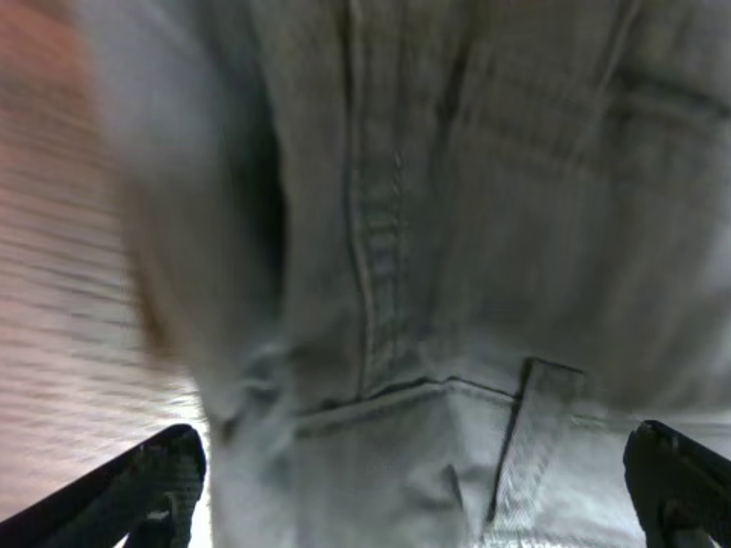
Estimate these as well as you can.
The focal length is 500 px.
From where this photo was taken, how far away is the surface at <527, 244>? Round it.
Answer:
12 centimeters
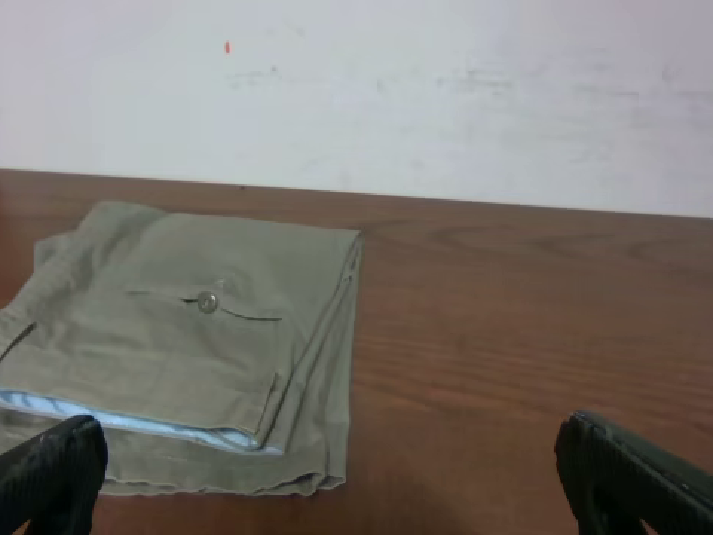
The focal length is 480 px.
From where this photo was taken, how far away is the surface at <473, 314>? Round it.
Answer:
41 centimeters
